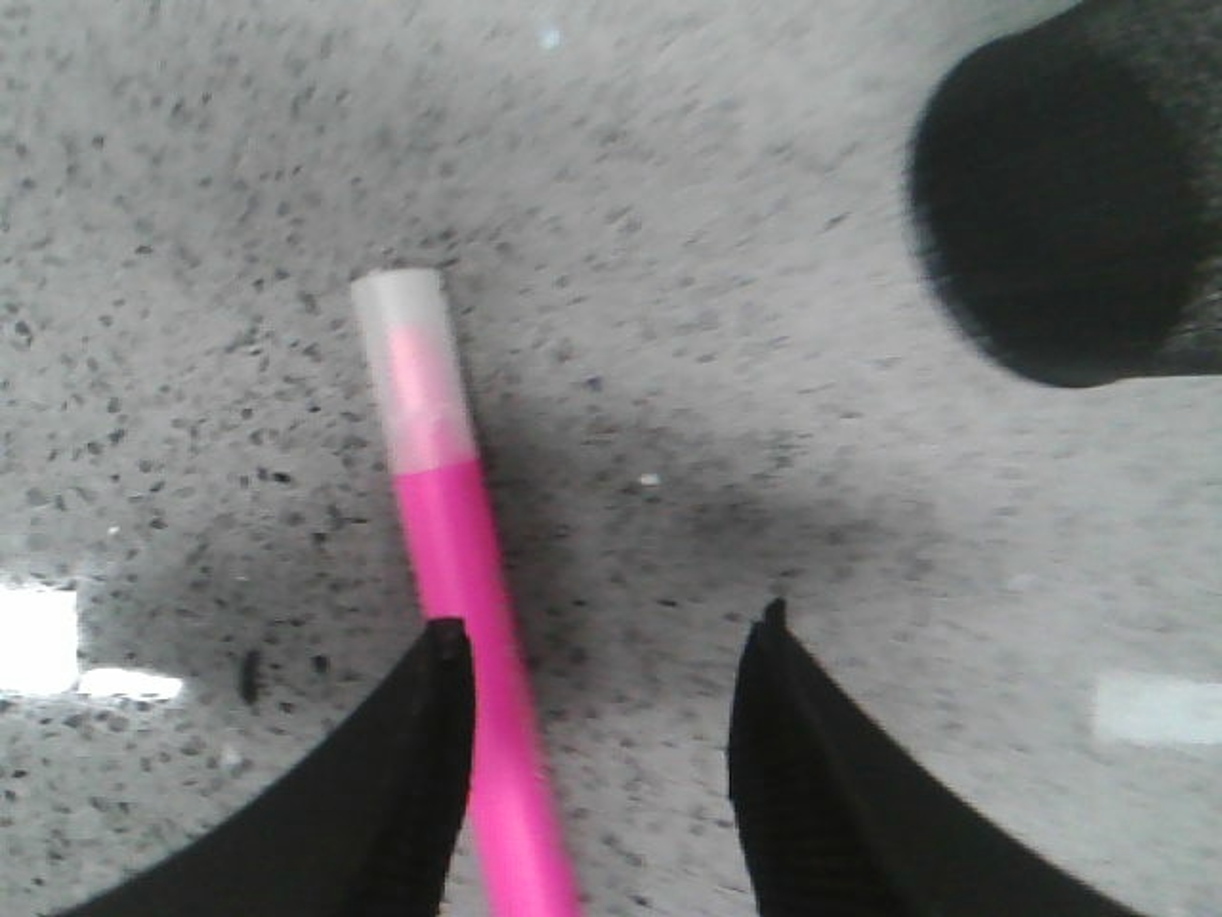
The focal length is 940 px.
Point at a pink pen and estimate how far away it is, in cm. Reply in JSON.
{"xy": [401, 304], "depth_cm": 16.5}
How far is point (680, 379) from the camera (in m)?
0.191
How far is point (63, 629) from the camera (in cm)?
15.9
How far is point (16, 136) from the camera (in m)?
0.158
